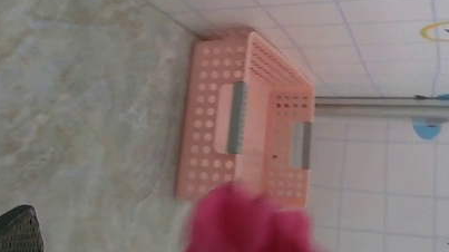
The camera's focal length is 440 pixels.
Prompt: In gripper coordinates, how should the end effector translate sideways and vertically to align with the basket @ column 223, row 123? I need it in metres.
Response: left: 0.027 metres / down: 0.194 metres

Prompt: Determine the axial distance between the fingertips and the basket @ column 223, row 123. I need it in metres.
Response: 0.345 metres

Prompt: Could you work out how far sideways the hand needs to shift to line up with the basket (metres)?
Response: left: 0.027 metres

